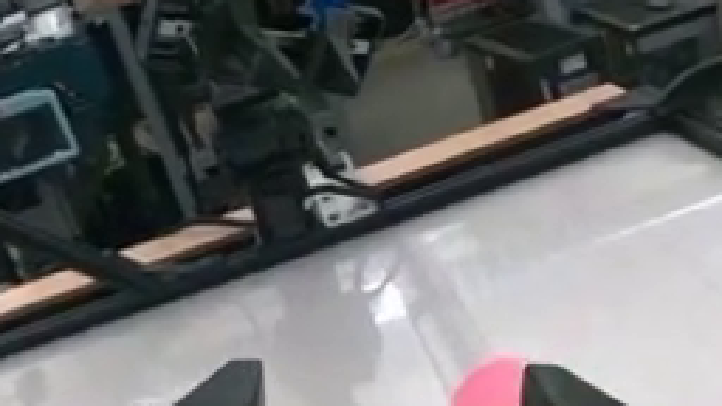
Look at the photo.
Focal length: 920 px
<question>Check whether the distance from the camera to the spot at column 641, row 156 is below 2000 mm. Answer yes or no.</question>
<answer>Yes.</answer>
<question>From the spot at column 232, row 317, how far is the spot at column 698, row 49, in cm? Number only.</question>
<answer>179.0</answer>
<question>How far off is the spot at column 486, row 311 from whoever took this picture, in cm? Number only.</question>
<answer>65.8</answer>
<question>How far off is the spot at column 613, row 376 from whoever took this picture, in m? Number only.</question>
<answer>0.550</answer>
